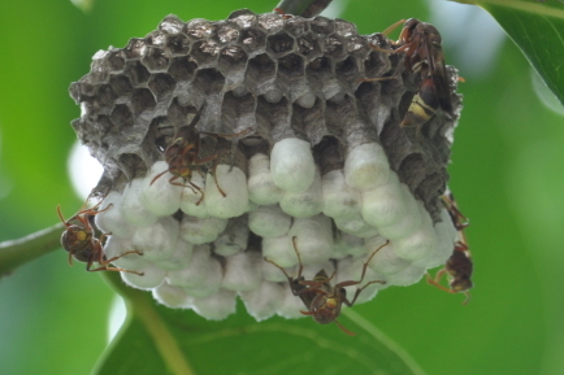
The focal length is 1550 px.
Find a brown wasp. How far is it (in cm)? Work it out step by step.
Location: (326, 290)
Endpoints: (290, 290), (385, 283)
Apparent size = √((385 - 290)² + (290 - 283)²) = 95 px
True size ≈ 1.2 cm
Distance = focal length × true size / apparent size = 1550 × 1.2 / 95 = 19.6 cm
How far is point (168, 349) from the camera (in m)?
0.22
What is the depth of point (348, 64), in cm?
18.9
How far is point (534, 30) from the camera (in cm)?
18.6
